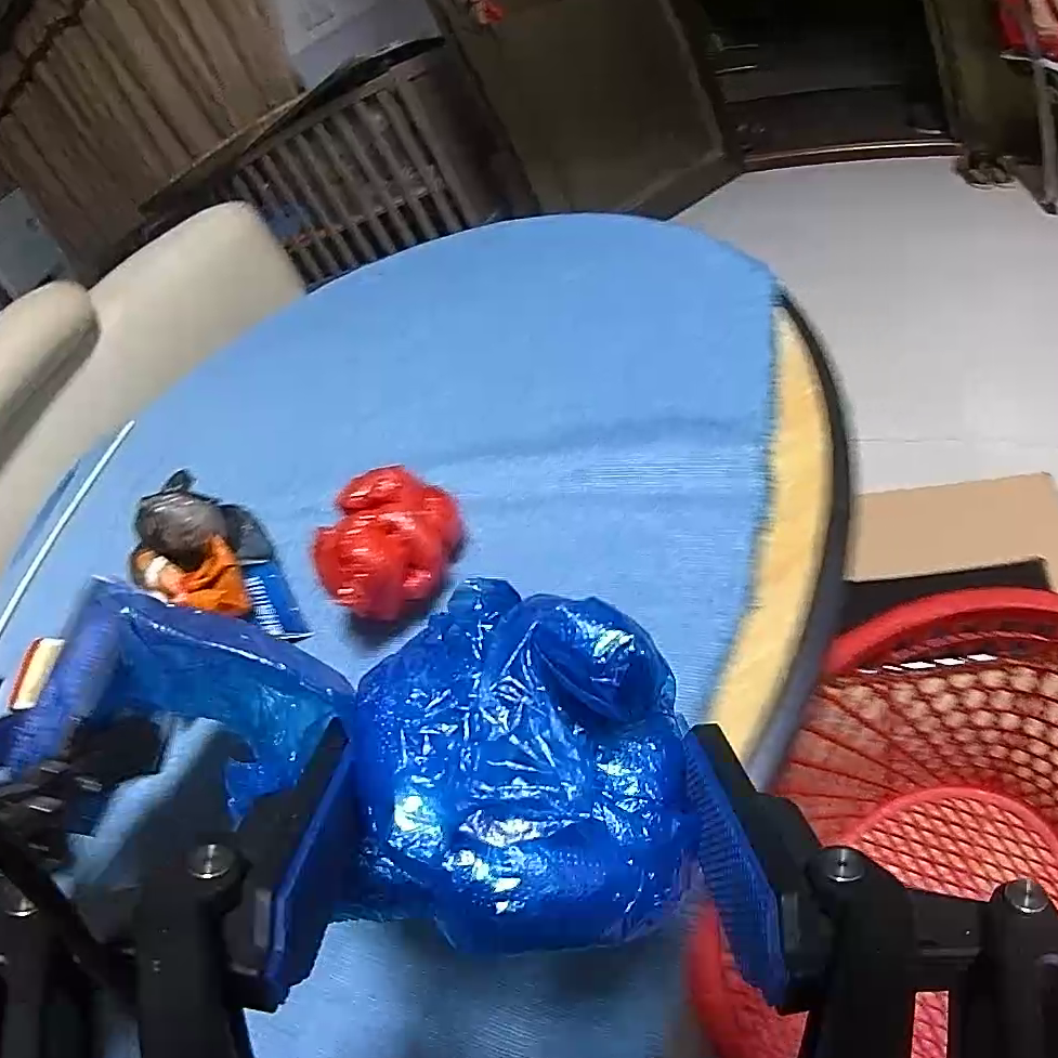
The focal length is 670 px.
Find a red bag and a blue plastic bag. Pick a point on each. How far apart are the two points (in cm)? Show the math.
Red bag: pixel (395, 537), depth ≈ 27.7 cm
Blue plastic bag: pixel (516, 742), depth ≈ 10.1 cm
Gap across the image ≈ 6.2 cm
Depth gap = 27.7 - 10.1 = 17.6 cm
Straight-line distance = √(gap across the image² + depth gap²) = √(6.2² + 17.6²) = 18.7 cm
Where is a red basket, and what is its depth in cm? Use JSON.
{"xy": [984, 738], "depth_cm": 26.6}
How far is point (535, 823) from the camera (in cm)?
9.5
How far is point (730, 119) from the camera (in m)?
1.986
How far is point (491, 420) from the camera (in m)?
0.382
